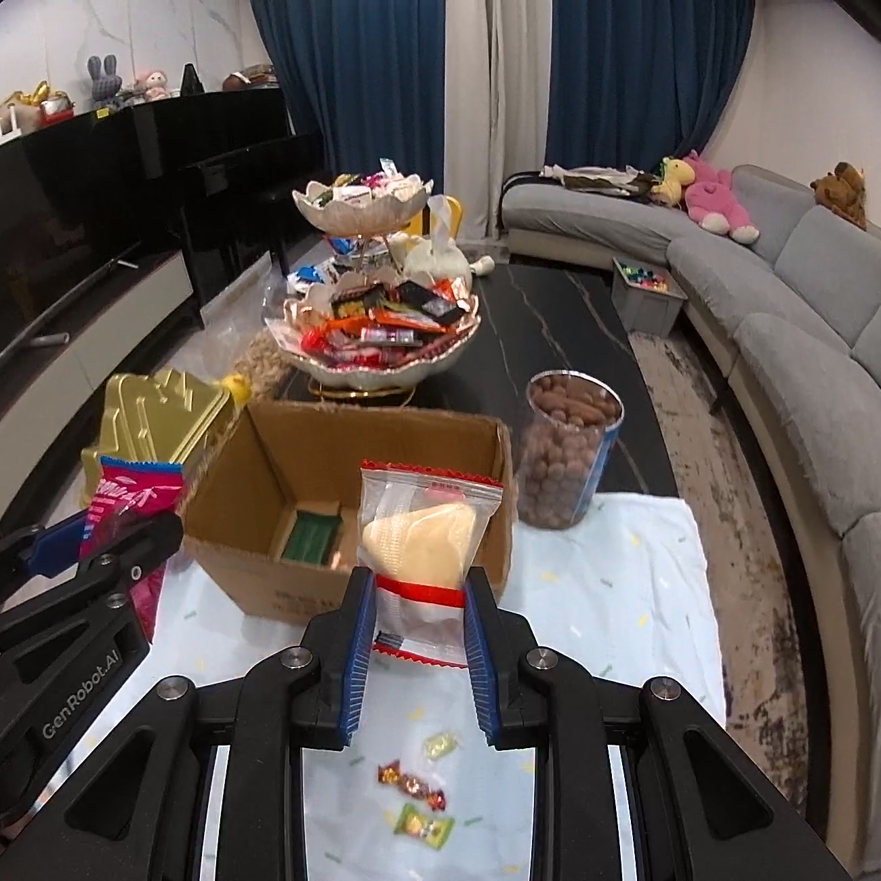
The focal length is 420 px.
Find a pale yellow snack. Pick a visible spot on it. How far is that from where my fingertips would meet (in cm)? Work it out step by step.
Where the fingertips would meet: at (421, 581), depth ≈ 12.9 cm
Pale yellow snack: at (424, 545), depth ≈ 11.9 cm
Forward = object depth − fingertip depth = 11.9 − 12.9 = -1.0 cm
Right of the fingertips ≈ 0.1 cm
Down from the fingertips ≈ -1.4 cm
Total distance = √(forward² + right² + down²) = √((-1.0)² + 0.1² + (-1.4)²) = 1.7 cm
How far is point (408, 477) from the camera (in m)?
0.13
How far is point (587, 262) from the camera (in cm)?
157.4
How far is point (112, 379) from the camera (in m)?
0.33
